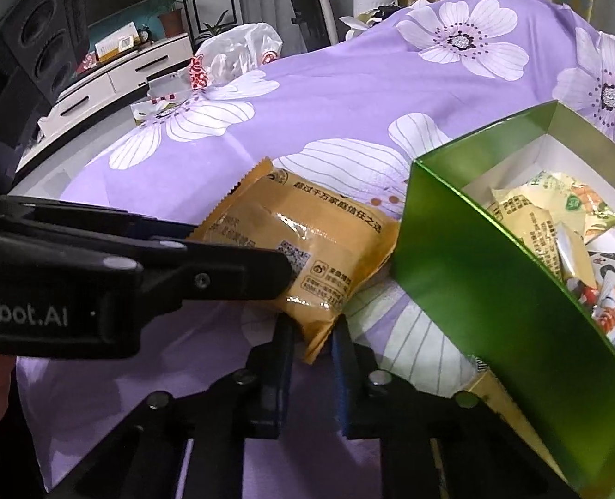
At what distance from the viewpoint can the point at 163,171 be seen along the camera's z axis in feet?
0.667

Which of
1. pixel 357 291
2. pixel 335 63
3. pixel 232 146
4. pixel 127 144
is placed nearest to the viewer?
pixel 357 291

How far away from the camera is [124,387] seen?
0.342 feet

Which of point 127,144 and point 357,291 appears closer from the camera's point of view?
point 357,291

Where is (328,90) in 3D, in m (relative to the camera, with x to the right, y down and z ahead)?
(0.021, -0.166, 0.262)

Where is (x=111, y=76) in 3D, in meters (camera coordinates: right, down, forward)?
(-1.258, -1.098, 1.222)

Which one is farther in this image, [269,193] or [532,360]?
[269,193]

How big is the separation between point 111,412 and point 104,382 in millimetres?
16

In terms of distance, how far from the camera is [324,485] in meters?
0.082

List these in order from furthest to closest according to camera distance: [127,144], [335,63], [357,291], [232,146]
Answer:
[335,63] → [127,144] → [232,146] → [357,291]

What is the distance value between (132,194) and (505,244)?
0.234 meters

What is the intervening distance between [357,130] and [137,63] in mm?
1912

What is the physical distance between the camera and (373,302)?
132mm

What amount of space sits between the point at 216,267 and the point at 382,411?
0.062 meters

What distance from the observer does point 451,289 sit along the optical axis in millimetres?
99

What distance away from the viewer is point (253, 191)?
0.426 ft

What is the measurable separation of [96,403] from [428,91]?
379 mm

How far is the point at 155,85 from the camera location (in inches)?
27.48

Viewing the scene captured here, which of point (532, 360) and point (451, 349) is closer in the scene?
point (532, 360)

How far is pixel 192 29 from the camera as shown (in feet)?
4.883

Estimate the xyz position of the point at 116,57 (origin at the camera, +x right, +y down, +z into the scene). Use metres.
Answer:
(-1.254, -1.249, 1.200)

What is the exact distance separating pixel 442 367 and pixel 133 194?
234 millimetres

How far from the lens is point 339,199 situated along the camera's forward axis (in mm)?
125
